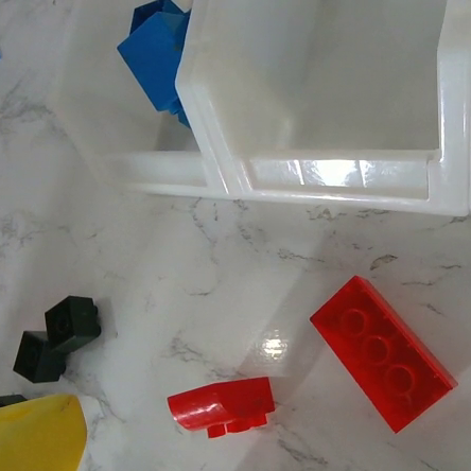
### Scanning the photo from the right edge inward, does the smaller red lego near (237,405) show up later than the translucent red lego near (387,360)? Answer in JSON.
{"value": "yes"}

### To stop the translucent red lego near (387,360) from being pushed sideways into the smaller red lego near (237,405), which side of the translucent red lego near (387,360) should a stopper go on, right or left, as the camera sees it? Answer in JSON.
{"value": "left"}

